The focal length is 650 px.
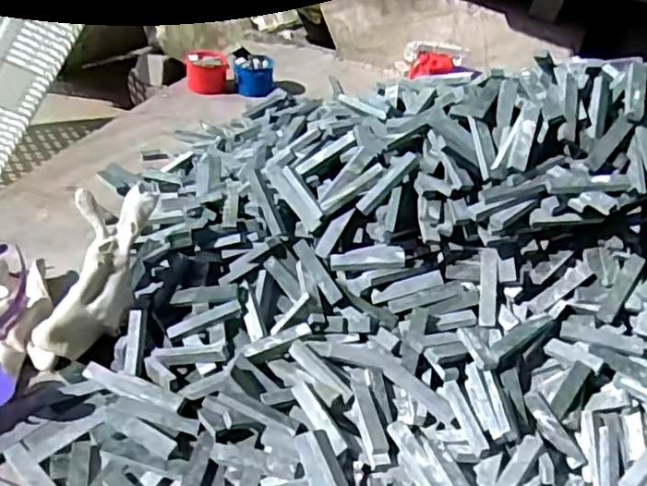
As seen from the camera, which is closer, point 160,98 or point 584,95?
point 584,95

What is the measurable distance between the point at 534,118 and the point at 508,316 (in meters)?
0.159

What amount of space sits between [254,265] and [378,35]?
2.145 ft

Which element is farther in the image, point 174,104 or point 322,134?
point 174,104

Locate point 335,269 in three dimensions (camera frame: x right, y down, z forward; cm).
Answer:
(1.0, 2.2, 54.6)

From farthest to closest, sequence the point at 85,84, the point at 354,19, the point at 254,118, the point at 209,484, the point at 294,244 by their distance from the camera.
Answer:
the point at 85,84, the point at 354,19, the point at 254,118, the point at 294,244, the point at 209,484

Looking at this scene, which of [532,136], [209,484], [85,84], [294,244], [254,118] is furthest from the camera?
[85,84]

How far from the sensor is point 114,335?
1.741 feet

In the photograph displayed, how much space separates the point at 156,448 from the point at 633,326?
0.384m

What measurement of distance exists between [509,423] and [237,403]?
0.198m

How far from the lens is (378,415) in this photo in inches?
19.70

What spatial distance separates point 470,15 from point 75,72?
111.9cm

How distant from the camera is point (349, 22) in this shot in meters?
1.098

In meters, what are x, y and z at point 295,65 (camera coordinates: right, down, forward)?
(-0.046, -0.294, 1.073)

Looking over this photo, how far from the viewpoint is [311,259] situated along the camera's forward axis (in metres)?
0.557

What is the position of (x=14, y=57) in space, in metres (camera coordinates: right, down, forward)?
(-0.556, -0.333, 1.165)

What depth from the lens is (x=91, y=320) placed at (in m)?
0.504

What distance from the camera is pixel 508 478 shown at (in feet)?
1.486

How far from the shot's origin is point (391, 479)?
469 mm

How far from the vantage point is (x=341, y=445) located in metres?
0.472

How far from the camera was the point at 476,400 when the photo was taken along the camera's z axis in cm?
48.5

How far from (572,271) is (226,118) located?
1.690 feet

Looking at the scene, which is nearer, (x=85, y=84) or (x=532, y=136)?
(x=532, y=136)
